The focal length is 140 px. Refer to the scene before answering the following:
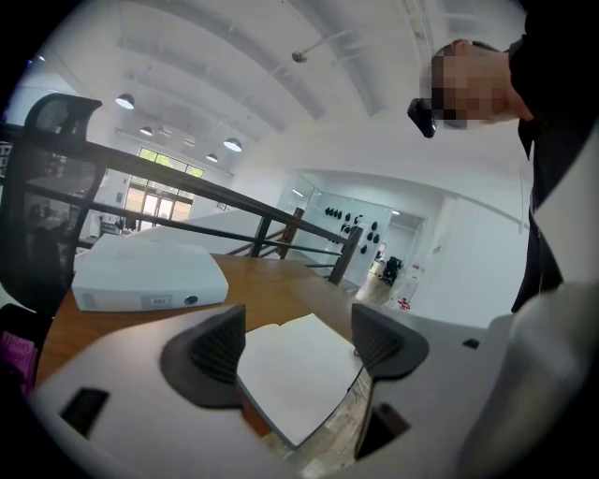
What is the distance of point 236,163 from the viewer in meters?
5.37

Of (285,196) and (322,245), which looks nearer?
(285,196)

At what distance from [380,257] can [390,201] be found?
3.33 m

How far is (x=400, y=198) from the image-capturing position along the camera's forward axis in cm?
308.7

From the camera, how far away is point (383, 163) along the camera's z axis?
6.057 feet

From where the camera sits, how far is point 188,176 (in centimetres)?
48.2

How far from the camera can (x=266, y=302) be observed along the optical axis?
1.309 feet

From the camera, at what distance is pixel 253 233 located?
248.1cm

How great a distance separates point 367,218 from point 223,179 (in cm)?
600.0

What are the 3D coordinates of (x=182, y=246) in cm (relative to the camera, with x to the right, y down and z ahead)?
(-36.2, 2.7, 36.2)

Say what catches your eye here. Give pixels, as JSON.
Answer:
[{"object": "white box", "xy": [150, 271]}, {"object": "notebook", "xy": [295, 370]}]

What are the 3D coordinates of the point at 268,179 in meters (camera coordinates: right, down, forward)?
(-0.983, -1.821, 4.111)

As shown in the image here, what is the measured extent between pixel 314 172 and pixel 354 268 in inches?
106.91

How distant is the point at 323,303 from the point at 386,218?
3.77 metres

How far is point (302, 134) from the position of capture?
10.468 ft

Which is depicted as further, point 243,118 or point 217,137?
point 217,137

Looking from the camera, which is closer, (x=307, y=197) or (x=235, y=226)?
(x=235, y=226)

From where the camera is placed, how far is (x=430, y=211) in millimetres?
2619
